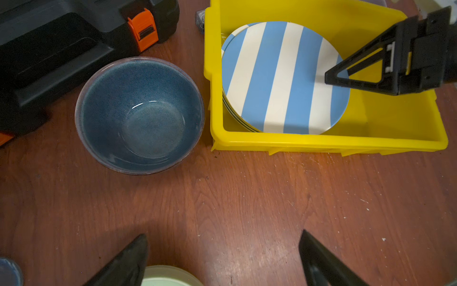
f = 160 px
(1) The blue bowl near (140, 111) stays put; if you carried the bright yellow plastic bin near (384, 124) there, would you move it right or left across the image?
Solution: left
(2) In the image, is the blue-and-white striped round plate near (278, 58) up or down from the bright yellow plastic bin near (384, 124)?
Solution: up
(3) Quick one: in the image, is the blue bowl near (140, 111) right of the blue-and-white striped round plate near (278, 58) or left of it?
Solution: left
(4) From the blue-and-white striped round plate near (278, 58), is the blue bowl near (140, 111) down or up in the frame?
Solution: down
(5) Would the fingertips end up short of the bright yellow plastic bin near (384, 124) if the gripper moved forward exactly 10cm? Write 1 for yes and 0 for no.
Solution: 1
